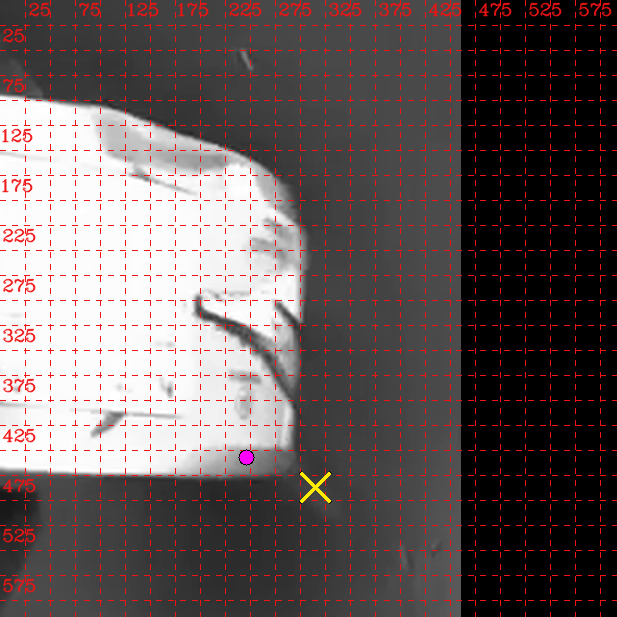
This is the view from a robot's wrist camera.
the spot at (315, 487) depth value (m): 0.144
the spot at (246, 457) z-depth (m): 0.090
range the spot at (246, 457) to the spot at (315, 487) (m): 0.057
